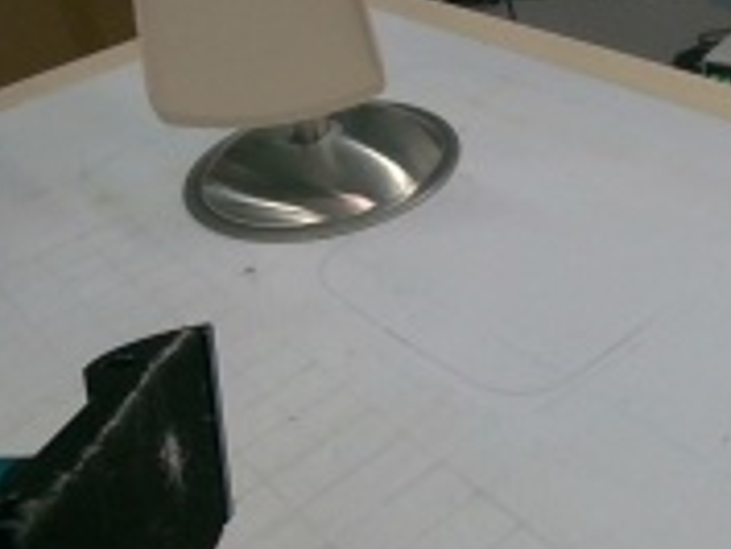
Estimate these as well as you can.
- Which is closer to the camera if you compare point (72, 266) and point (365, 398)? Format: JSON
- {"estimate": "point (365, 398)"}
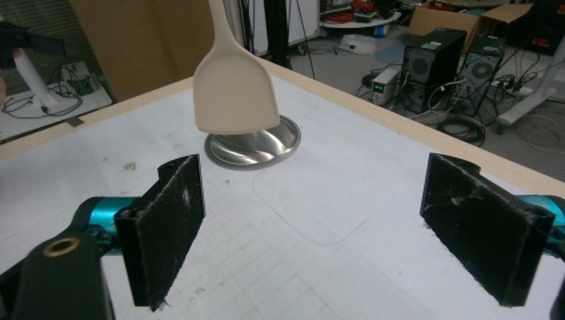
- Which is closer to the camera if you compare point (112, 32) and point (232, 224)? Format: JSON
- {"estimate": "point (232, 224)"}
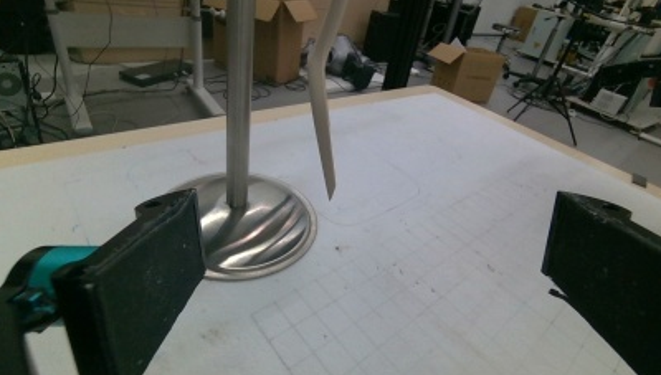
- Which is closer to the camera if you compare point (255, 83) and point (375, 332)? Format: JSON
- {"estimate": "point (375, 332)"}
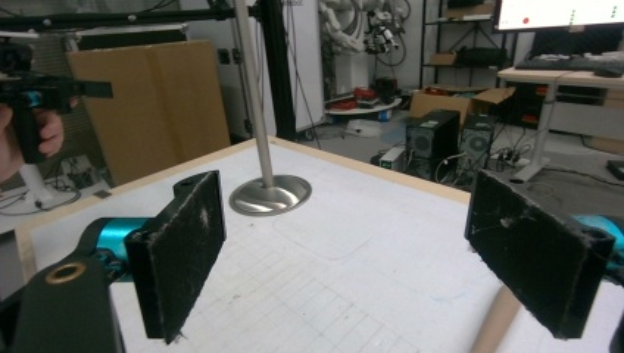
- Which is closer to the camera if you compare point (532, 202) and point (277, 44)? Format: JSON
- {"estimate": "point (532, 202)"}
